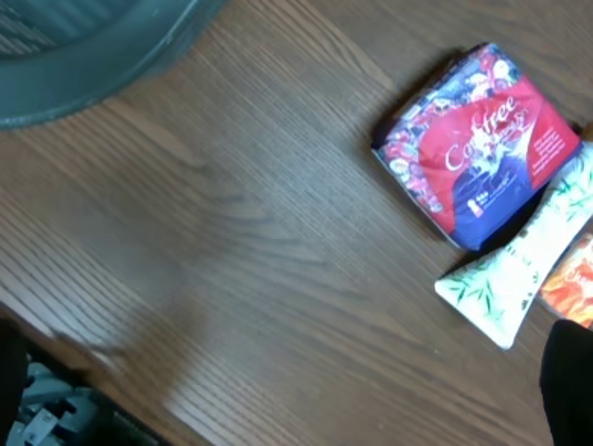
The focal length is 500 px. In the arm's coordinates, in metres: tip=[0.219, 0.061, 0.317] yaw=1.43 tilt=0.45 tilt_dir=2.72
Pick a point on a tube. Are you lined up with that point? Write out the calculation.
Tube: pixel (491, 288)
Spot straight below the gripper: (222, 204)
Offset right in the picture: about 0.220 m
Offset up in the picture: about -0.065 m
Picture right, in the arm's axes = (cos(yaw), sin(yaw)) = (cos(1.43), sin(1.43)) = (0.140, 0.990)
Picture up, in the arm's axes = (-sin(yaw), cos(yaw)) = (-0.990, 0.140)
Move = offset right * picture right + offset up * picture up = 0.220 * (0.140, 0.990) + (-0.065) * (-0.990, 0.140) = (0.095, 0.209) m
New position = tip + move = (0.219, 0.061) + (0.095, 0.209) = (0.314, 0.270) m
Distance to move = sqrt(0.095^2 + 0.209^2) = 0.230 m
Lined up (within 0.02 m)? 0.230 >= 0.02, so no
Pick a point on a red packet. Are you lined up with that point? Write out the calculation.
Red packet: pixel (586, 277)
Spot straight below the gripper: (222, 204)
Offset right in the picture: about 0.315 m
Offset up in the picture: about -0.060 m
Picture right, in the arm's axes = (cos(yaw), sin(yaw)) = (cos(1.43), sin(1.43)) = (0.140, 0.990)
Picture up, in the arm's axes = (-sin(yaw), cos(yaw)) = (-0.990, 0.140)
Move = offset right * picture right + offset up * picture up = 0.315 * (0.140, 0.990) + (-0.060) * (-0.990, 0.140) = (0.104, 0.303) m
New position = tip + move = (0.219, 0.061) + (0.104, 0.303) = (0.323, 0.364) m
Distance to move = sqrt(0.104^2 + 0.303^2) = 0.320 m
Lined up (within 0.02 m)? 0.320 >= 0.02, so no
